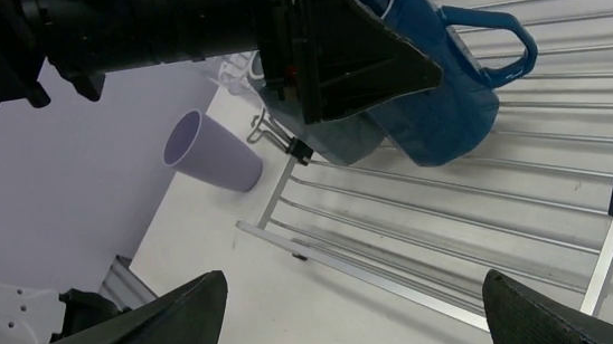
- To drag the purple cup across to the rack at (611, 11), does it go up or down in the image?
- up
- Measured from the camera, is the rack at (611, 11) closer or farther than the purple cup?
- closer
- Which side of the image would the rack at (611, 11) move toward on its way to the dark blue mug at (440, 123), the left or the right?
- left
- Relative to where the dark blue mug is, is the purple cup farther from the lens or closer to it?
- farther
- in this photo, which way does the rack at (611, 11) have to slide to end up at the purple cup: right or left?
- left
